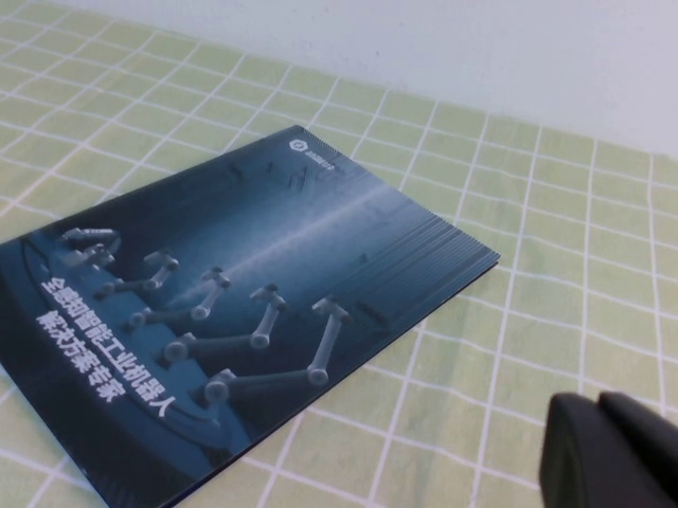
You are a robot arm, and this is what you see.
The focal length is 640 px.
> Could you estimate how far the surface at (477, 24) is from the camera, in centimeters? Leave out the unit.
51.5
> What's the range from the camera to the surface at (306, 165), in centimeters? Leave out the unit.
48.0
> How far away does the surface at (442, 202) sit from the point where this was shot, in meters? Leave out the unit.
0.469
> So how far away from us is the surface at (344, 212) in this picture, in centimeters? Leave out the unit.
44.7
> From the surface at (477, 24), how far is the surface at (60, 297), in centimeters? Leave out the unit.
37.2
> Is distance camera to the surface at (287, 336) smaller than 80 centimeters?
Yes.
